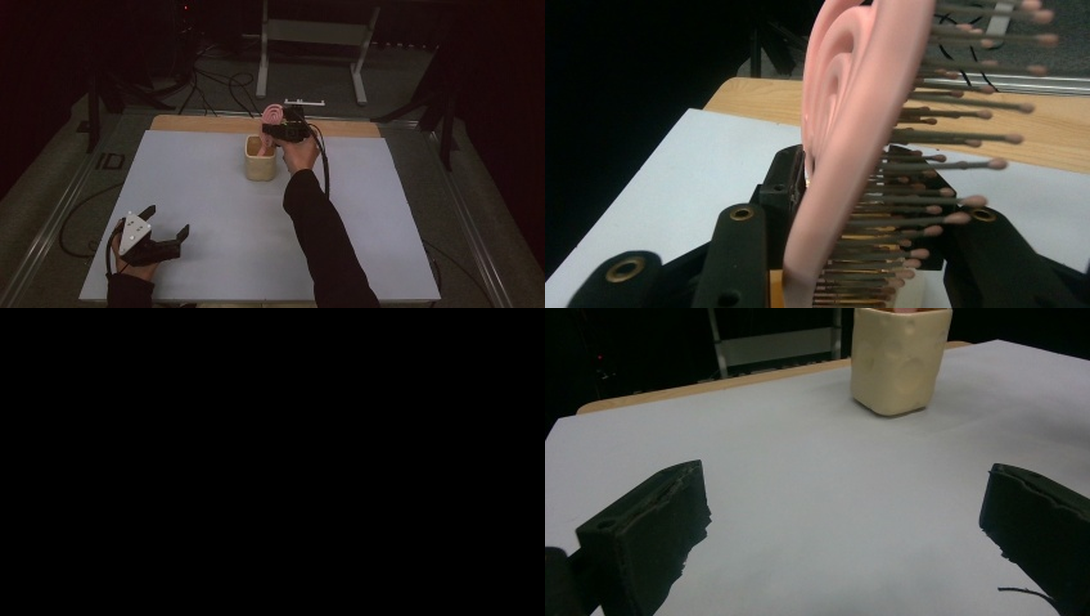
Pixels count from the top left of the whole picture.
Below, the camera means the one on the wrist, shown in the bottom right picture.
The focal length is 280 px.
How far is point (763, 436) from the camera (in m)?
0.303
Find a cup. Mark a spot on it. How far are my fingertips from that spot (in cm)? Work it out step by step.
Where the fingertips would meet: at (841, 480), depth: about 11.4 cm
Cup: at (899, 362), depth: about 28.5 cm
Forward = object depth - fingertip depth = 28.5 - 11.4 = 17.1 cm
Right of the fingertips: about 7.4 cm
Down from the fingertips: about -11.0 cm
Distance = sqrt(forward^2 + right^2 + down^2) = sqrt(17.1^2 + 7.4^2 + (-11.0)^2) = 21.6 cm
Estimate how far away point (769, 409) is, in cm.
35.2
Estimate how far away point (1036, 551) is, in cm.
7.4
